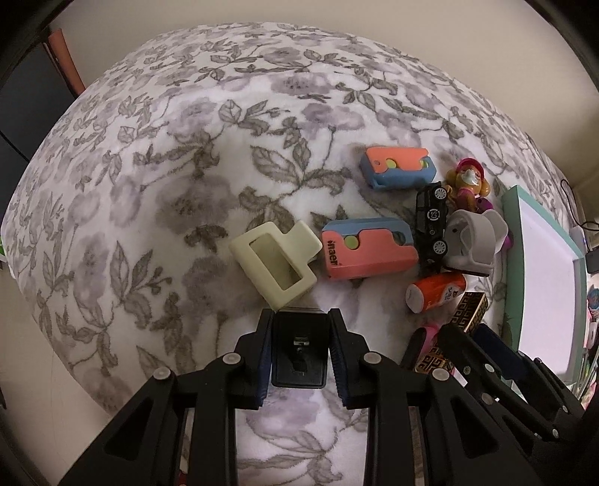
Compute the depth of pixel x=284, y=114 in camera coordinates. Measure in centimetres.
About 20.4 centimetres.

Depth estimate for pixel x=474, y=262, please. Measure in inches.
Depth: 4.5 inches.

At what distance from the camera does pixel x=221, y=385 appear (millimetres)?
64 millimetres.

